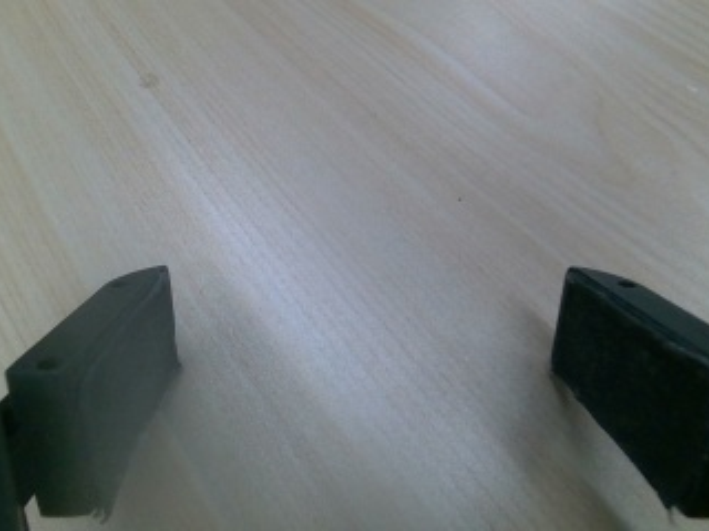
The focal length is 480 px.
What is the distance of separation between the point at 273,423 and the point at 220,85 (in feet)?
0.328

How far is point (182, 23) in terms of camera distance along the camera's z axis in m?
0.155

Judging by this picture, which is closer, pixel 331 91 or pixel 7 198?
pixel 7 198

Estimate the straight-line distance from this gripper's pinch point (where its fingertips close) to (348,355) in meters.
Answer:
0.016

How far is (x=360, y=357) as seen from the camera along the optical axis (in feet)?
0.338

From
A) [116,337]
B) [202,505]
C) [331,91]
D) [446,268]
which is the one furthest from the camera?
[331,91]

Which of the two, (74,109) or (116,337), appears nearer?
(116,337)

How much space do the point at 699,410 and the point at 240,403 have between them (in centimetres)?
7.5

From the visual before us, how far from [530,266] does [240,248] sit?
0.226ft

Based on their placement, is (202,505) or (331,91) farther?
(331,91)

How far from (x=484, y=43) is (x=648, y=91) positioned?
0.050m

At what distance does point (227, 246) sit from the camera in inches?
4.49

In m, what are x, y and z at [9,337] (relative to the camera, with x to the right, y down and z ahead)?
(-0.075, 0.016, 0.100)

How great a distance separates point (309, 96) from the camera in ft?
0.460

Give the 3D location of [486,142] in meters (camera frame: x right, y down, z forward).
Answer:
(0.036, -0.034, 0.134)

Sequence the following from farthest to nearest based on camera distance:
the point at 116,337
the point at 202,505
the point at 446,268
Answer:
the point at 446,268, the point at 202,505, the point at 116,337

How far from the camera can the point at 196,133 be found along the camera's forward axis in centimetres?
13.1

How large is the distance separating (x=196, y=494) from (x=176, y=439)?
0.037 ft

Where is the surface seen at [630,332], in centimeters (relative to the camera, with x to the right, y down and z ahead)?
(4.1, 1.0, 7.4)

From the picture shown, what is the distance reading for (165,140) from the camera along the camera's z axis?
0.425 feet

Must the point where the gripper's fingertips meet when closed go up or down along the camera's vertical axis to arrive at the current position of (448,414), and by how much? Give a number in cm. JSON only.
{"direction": "down", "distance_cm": 2.4}

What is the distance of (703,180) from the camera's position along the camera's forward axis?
0.433 feet

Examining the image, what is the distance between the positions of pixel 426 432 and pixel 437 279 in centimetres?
3.5

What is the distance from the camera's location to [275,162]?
12.7 centimetres

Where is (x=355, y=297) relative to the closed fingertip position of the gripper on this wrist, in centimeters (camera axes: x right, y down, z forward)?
(-0.1, 0.1, -0.3)

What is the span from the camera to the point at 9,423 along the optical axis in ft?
0.189

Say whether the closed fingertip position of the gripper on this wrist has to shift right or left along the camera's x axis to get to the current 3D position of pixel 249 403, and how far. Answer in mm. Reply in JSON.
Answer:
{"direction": "left", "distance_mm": 23}
